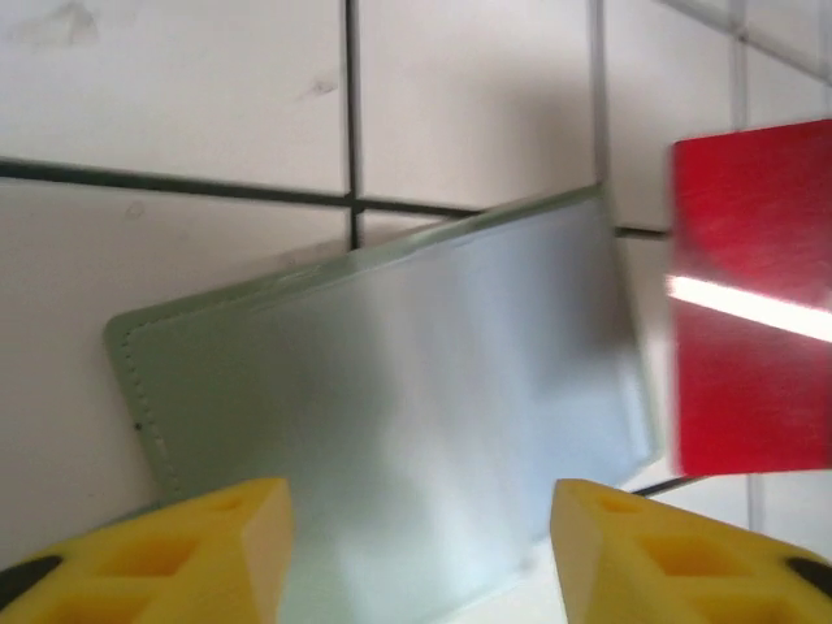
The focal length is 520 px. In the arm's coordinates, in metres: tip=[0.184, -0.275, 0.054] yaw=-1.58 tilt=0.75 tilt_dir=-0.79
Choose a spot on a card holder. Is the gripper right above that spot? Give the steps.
Card holder: pixel (390, 390)
Where the gripper would land: (340, 463)
Error right in the picture ≈ 0.014 m
Error up in the picture ≈ 0.016 m
Picture right, in the arm's axes = (cos(yaw), sin(yaw)) = (cos(-1.58), sin(-1.58)) = (-0.009, -1.000)
Picture up, in the arm's axes = (-sin(yaw), cos(yaw)) = (1.000, -0.009)
Move = error right * picture right + error up * picture up = 0.014 * (-0.009, -1.000) + 0.016 * (1.000, -0.009) = (0.016, -0.014) m
New position = tip + move = (0.184, -0.275) + (0.016, -0.014) = (0.200, -0.289) m
Length of the move = sqrt(0.016^2 + (-0.014)^2) = 0.021 m
Lined up (within 0.02 m)? 0.021 >= 0.02, so no
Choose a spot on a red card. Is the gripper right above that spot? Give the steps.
Red card: pixel (752, 299)
Where the gripper would land: (340, 463)
Error right in the picture ≈ 0.078 m
Error up in the picture ≈ 0.039 m
Picture right, in the arm's axes = (cos(yaw), sin(yaw)) = (cos(-1.58), sin(-1.58)) = (-0.009, -1.000)
Picture up, in the arm's axes = (-sin(yaw), cos(yaw)) = (1.000, -0.009)
Move = error right * picture right + error up * picture up = 0.078 * (-0.009, -1.000) + 0.039 * (1.000, -0.009) = (0.038, -0.078) m
New position = tip + move = (0.184, -0.275) + (0.038, -0.078) = (0.222, -0.353) m
Length of the move = sqrt(0.038^2 + (-0.078)^2) = 0.087 m
Lined up (within 0.02 m)? 0.087 >= 0.02, so no
